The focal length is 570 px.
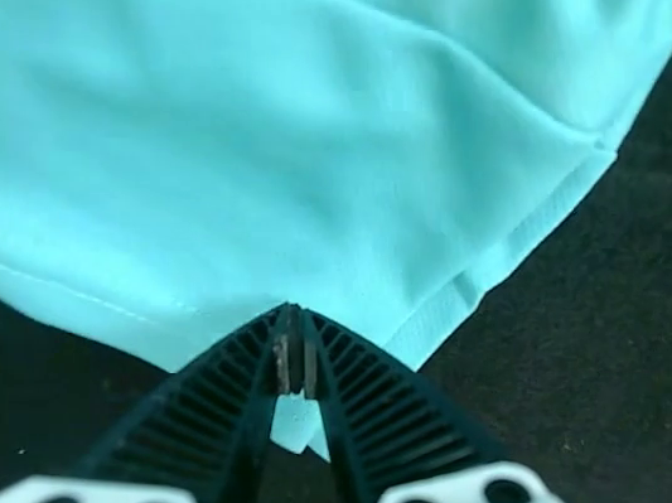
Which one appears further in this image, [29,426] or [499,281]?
[29,426]

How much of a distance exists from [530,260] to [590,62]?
0.153 ft

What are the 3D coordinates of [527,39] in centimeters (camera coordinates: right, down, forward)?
(3.6, -3.9, 10.6)

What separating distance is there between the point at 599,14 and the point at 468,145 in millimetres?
32

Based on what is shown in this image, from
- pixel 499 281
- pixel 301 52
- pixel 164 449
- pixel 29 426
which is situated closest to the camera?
pixel 164 449

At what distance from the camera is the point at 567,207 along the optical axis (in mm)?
126

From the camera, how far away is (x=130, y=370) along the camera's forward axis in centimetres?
15.1

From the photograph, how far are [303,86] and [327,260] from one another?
3.9 centimetres

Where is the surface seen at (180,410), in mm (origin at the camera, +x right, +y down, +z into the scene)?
(-25, 26, 94)

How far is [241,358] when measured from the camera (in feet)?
0.356

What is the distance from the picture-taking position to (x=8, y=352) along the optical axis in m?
0.150

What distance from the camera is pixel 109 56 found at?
0.109 metres

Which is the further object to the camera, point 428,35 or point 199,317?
point 199,317

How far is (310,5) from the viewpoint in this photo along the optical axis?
0.344 ft

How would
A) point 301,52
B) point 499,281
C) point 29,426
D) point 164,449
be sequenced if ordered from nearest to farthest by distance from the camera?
point 164,449 → point 301,52 → point 499,281 → point 29,426

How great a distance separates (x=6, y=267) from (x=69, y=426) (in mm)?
56

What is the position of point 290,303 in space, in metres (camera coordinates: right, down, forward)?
(-0.010, 0.012, 0.132)

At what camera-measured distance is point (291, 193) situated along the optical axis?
0.400ft

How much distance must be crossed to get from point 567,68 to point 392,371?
0.065m

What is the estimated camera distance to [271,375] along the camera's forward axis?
0.111 m

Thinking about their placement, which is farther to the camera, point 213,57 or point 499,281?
point 499,281

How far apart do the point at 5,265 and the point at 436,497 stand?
0.104 metres

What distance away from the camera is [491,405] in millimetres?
153
